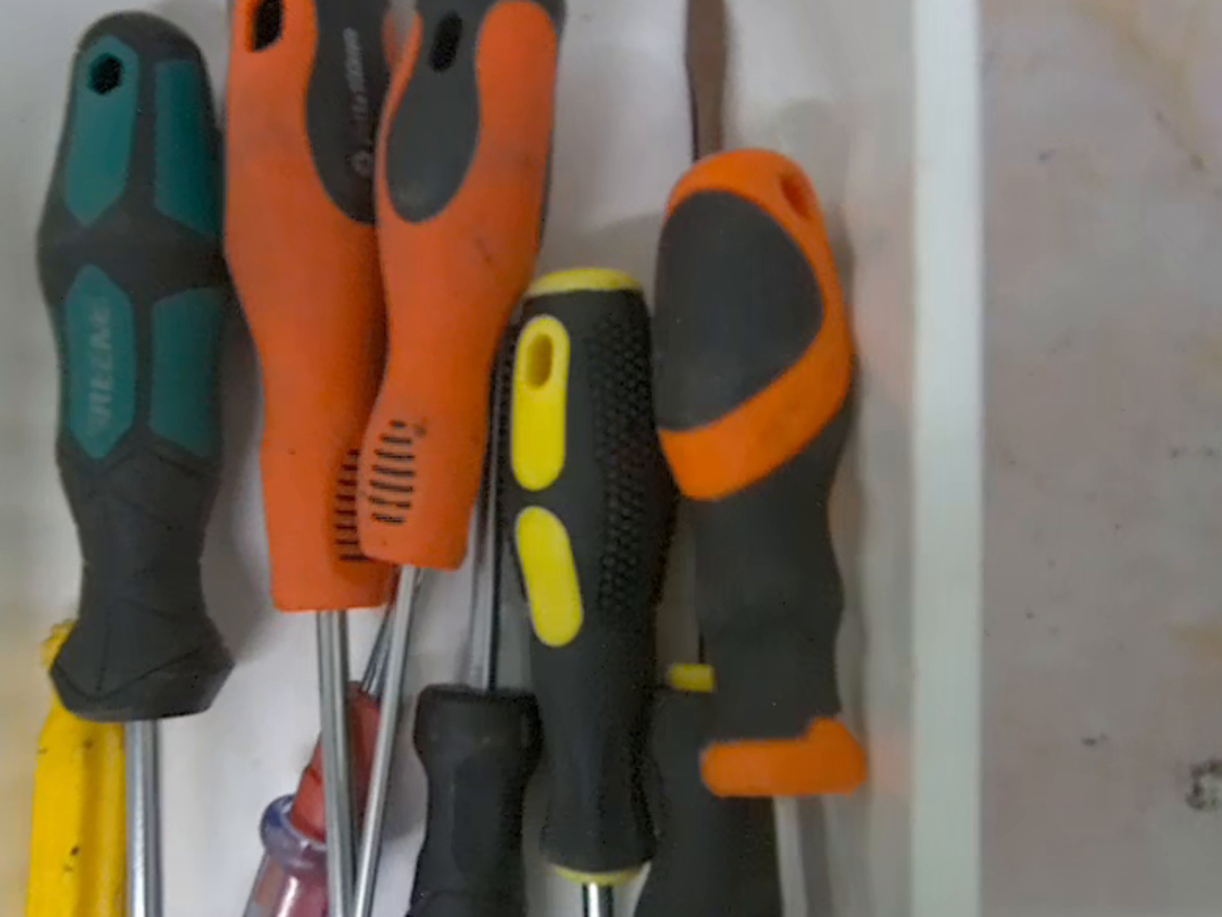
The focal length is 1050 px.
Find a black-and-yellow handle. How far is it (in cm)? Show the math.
Pixel: (583, 453)
Edge pixels: (520, 576), (661, 576)
Size in pixels = 661 - 520 = 141 px
Real size ~ 2.0 cm
Depth = focal length * real size / size in pixels = 1050 * 2.0 / 141 = 14.9 cm
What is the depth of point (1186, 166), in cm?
14.9
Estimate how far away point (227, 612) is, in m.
0.196
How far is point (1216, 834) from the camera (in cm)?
14.9
